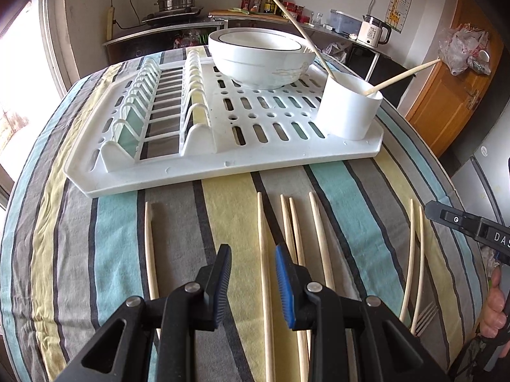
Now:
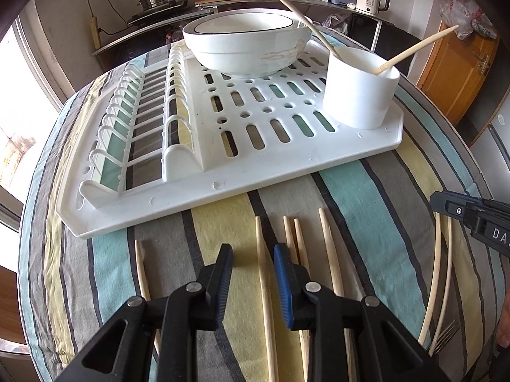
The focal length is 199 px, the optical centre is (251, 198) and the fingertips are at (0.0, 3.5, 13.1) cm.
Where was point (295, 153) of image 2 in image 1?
[292, 148]
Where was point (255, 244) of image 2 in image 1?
[256, 214]
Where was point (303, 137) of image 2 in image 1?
[299, 139]
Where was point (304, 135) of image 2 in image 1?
[300, 137]
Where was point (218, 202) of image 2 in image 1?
[226, 177]
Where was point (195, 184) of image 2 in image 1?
[209, 161]
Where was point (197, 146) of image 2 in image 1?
[211, 133]
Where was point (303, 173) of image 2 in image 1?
[297, 164]
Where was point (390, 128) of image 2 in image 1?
[371, 141]
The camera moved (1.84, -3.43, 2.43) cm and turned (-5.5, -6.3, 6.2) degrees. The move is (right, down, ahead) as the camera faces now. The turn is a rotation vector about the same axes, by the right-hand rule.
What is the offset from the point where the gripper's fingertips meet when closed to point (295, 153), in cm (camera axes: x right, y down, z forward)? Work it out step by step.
Match in image 1: (292, 148)
Lens distortion: small
Corrected for the turn = (292, 148) rotated by (5.5, 6.3, -6.2) degrees = (310, 120)
Disparity in y = 120 - 153 = -33 px
Pixels from centre = 120 - 198 = -78 px
Depth = (focal length * move down - pixels from centre * move ahead) / disparity = (199 * (-3.43) - (-78) * 2.43) / (-33) = (-682.57 - (-189.54)) / (-33) = -493.03 / (-33) = 14.9 cm
Right of the camera: about 3.4 cm
Down from the camera: about -3.5 cm
From the fingertips = (right, down, depth) - fingertips = (3.4, -3.5, 14.9) - (0.0, 3.5, 13.1) = (3.4, -7.0, 1.8) cm
Would closing now pinch that exact spot? no
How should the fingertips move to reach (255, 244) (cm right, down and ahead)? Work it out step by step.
Match in image 1: (256, 214)
Lens distortion: small
Corrected for the turn = (256, 214) rotated by (5.5, 6.3, -6.2) degrees = (279, 193)
Disparity in y = 193 - 244 = -51 px
Pixels from centre = 193 - 198 = -5 px
Depth = (focal length * move down - pixels from centre * move ahead) / disparity = (199 * (-3.43) - (-5) * 2.43) / (-51) = (-682.57 - (-12.15)) / (-51) = -670.42 / (-51) = 13.1 cm
Right of the camera: about 0.3 cm
Down from the camera: about 3.2 cm
From the fingertips = (right, down, depth) - fingertips = (0.3, 3.2, 13.1) - (0.0, 3.5, 13.1) = (0.3, -0.3, 0.0) cm
Would closing now pinch that exact spot? yes
